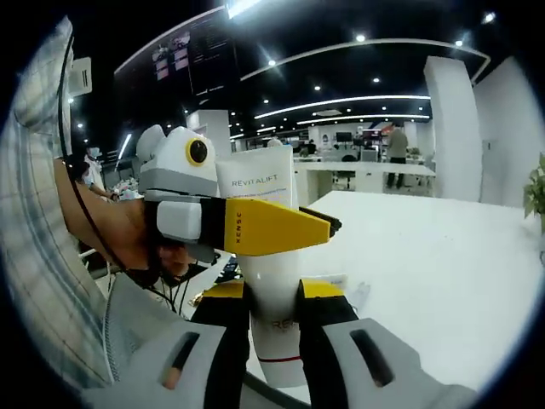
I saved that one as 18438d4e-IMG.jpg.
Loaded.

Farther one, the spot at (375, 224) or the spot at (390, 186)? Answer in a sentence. Between the spot at (390, 186) and the spot at (375, 224), the one that lies farther from the camera is the spot at (390, 186).
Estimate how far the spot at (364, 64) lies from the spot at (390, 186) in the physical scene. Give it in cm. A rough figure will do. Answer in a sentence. Measured in 3D, the distance from the spot at (390, 186) to the spot at (364, 64) is 280 cm.
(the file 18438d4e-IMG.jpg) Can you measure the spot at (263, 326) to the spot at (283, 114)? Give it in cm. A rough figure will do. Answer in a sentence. The distance of the spot at (263, 326) from the spot at (283, 114) is about 643 cm.
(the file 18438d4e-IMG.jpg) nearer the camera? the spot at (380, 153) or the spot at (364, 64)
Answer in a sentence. Looking at the spot at (380, 153) and the spot at (364, 64), what sits nearer the lens is the spot at (364, 64).
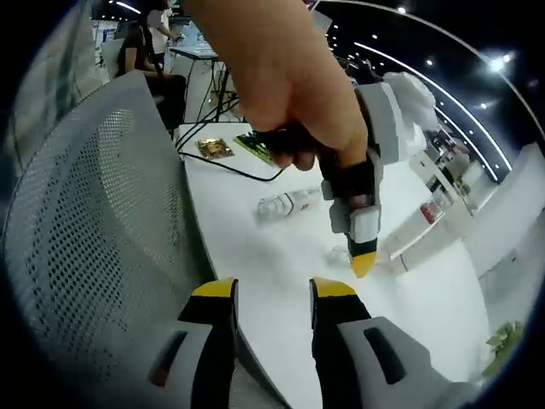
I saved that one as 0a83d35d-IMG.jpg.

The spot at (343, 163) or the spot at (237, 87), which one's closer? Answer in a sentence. Of the spot at (343, 163) and the spot at (237, 87), the one nearer the lens is the spot at (237, 87).
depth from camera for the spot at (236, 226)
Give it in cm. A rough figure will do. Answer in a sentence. Seen from the camera, the spot at (236, 226) lies at a depth of 23 cm.
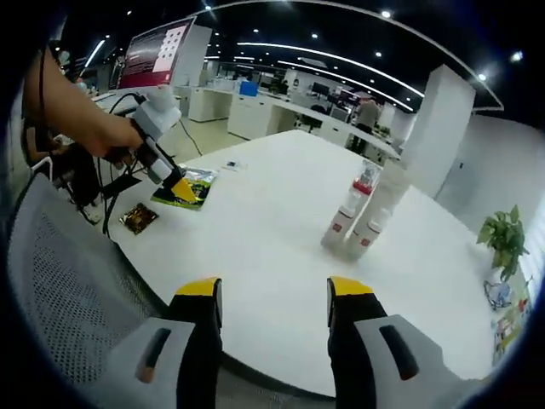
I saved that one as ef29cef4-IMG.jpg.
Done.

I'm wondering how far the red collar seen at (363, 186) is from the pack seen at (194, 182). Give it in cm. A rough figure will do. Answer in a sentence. The distance from the pack seen at (194, 182) to the red collar seen at (363, 186) is 35 cm.
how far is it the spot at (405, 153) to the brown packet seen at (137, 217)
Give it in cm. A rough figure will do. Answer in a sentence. The direct distance between the spot at (405, 153) and the brown packet seen at (137, 217) works out to 332 cm.
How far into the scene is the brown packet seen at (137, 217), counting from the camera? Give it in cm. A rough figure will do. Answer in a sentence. Seen from the camera, the brown packet seen at (137, 217) lies at a depth of 26 cm.
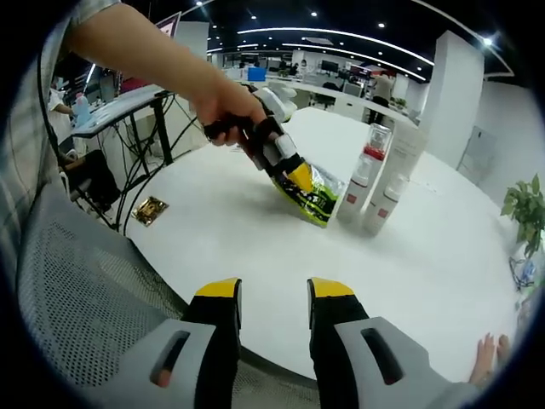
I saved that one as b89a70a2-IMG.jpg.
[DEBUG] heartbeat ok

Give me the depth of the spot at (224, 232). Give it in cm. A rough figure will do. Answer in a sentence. Along the camera's viewing axis, the spot at (224, 232) is 26 cm out.
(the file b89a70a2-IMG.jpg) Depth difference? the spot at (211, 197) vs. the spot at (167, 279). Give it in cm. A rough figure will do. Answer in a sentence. Measured from the camera, the spot at (211, 197) sits behind the spot at (167, 279) by 13 cm.
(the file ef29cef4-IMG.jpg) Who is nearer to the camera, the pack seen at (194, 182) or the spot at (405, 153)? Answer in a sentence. Comparing how far the pack seen at (194, 182) and the spot at (405, 153) are from the camera, the nearer is the pack seen at (194, 182).
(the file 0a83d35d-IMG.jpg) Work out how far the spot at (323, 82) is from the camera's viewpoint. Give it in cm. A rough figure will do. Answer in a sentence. The distance from the camera to the spot at (323, 82) is 7 cm.
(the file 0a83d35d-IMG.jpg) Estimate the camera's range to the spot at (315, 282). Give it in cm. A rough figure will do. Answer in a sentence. Relative to the camera, the spot at (315, 282) sits at a depth of 10 cm.
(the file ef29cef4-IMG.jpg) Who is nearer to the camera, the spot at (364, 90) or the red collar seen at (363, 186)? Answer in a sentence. Of the spot at (364, 90) and the red collar seen at (363, 186), the lower depth value goes to the red collar seen at (363, 186).
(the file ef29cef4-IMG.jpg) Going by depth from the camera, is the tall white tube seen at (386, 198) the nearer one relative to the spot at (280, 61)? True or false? True.
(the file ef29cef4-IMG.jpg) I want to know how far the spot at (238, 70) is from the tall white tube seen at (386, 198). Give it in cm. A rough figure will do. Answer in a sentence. From the spot at (238, 70) to the tall white tube seen at (386, 198) it is 621 cm.
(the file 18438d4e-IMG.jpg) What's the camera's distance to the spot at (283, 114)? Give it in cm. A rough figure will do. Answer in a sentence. The distance between the camera and the spot at (283, 114) comes out to 572 cm.
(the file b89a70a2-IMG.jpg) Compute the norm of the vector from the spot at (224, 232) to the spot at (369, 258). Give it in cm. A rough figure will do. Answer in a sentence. Measured in 3D, the distance from the spot at (224, 232) to the spot at (369, 258) is 23 cm.
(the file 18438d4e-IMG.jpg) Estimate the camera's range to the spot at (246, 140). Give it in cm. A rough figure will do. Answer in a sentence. The spot at (246, 140) lies at roughly 574 cm from the camera.
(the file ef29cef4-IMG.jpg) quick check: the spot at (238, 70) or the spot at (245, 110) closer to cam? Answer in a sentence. Measured from the camera, the closer of the spot at (238, 70) and the spot at (245, 110) is the spot at (245, 110).
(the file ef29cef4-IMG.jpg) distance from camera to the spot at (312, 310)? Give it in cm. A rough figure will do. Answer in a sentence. In camera coordinates, the spot at (312, 310) has a depth of 21 cm.
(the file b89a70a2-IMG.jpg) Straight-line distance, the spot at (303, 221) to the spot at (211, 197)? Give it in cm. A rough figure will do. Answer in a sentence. A string stretched from the spot at (303, 221) to the spot at (211, 197) would measure 17 cm.
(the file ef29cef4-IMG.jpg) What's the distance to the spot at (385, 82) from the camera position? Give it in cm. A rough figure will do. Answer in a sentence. As far as I can tell, the spot at (385, 82) is 382 cm from the camera.
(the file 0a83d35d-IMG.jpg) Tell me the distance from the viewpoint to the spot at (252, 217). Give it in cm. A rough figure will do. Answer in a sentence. Looking through the camera, the spot at (252, 217) is about 25 cm away.
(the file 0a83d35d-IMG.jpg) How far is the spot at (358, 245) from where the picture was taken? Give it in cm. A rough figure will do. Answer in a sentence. The camera is separated from the spot at (358, 245) by 14 cm.
